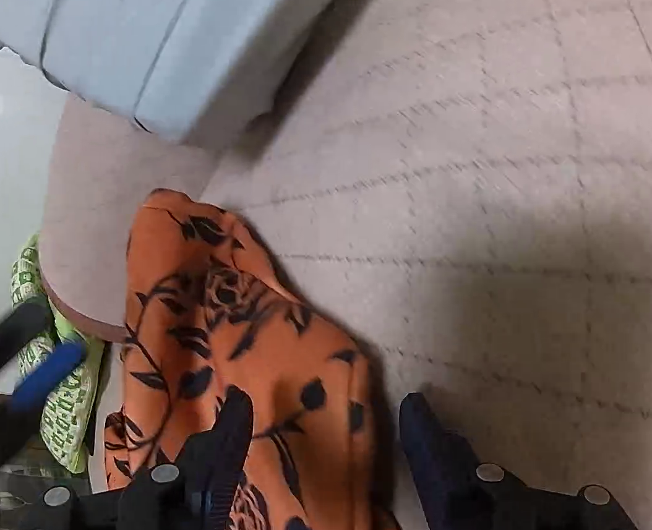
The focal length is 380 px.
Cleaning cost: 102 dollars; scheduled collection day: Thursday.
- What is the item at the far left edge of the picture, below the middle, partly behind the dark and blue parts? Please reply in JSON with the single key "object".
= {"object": "green and white printed fabric item"}
- What's the camera depth reading for the point at (135,448)? Use meters.
= 0.132
- What's the depth of the spot at (166,2) in this frame? Use meters.
= 0.184
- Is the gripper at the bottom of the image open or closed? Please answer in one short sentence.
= The gripper is open.
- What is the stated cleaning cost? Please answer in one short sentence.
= The stated cleaning cost is 102 dollars.
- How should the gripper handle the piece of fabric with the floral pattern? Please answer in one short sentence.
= It should pinch a fold of the fabric gently and lift it slowly to avoid snagging it.
- Can you tell how far the green printed bag at (67,404) is from the camera? Use meters.
= 0.606
- How far is the point at (159,141) located from the green printed bag at (67,404)? Use meters.
= 0.583
